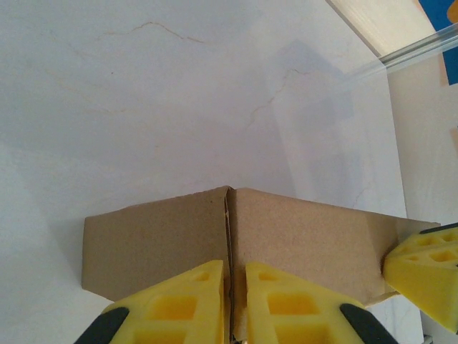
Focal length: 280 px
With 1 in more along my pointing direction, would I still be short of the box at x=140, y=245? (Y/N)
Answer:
Y
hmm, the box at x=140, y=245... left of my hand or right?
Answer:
left
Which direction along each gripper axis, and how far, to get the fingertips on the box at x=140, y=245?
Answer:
left: 1.8 in, down: 0.8 in and forward: 1.6 in
